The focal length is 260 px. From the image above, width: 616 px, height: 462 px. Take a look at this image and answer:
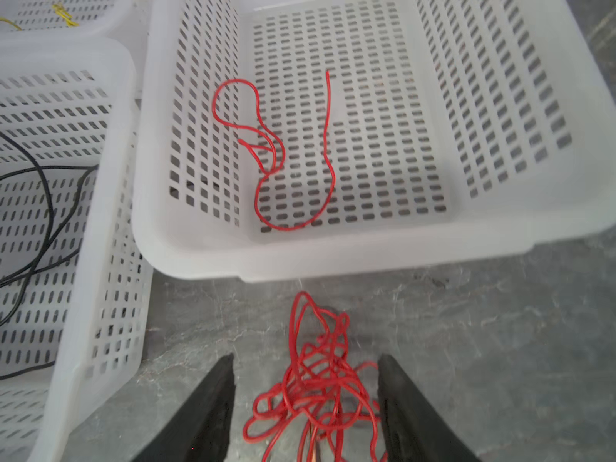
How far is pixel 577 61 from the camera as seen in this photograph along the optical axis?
14.2cm

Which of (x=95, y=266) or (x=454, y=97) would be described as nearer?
(x=95, y=266)

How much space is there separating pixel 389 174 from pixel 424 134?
0.052m

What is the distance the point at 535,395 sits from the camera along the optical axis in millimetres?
196

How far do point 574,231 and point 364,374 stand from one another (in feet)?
0.518

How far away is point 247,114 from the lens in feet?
0.883

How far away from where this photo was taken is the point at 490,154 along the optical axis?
197mm

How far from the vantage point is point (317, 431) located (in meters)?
0.199

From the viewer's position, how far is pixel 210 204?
0.192 metres

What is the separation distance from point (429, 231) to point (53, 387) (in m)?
0.194

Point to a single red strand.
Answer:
(328,119)

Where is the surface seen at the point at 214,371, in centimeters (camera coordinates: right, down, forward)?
(-3.1, 4.4, 8.8)

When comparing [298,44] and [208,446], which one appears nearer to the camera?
[208,446]

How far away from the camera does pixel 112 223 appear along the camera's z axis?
0.144 metres

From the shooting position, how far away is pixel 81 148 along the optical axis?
10.08 inches

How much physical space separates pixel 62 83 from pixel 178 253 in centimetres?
18.7

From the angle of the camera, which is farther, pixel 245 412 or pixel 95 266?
pixel 245 412

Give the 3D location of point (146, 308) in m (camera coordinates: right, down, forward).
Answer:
(-0.138, 0.061, 0.222)
